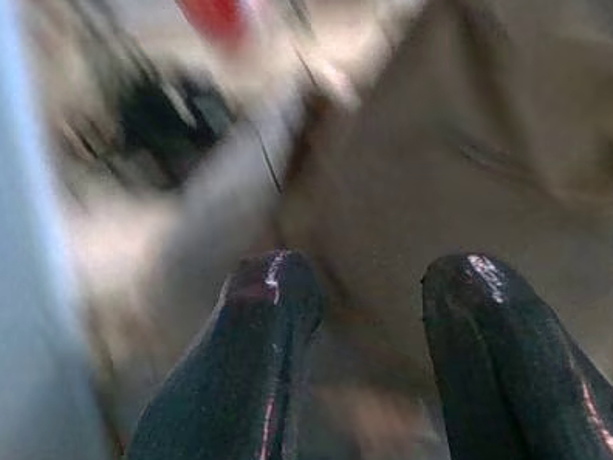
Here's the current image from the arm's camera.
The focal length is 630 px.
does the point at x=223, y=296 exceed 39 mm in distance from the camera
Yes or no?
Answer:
yes
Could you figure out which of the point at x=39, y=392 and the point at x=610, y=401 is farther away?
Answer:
the point at x=39, y=392
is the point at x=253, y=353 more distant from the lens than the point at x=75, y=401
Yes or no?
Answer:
no
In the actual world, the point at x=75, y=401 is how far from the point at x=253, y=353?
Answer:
approx. 259 mm
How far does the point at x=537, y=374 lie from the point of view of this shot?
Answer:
approx. 66 mm
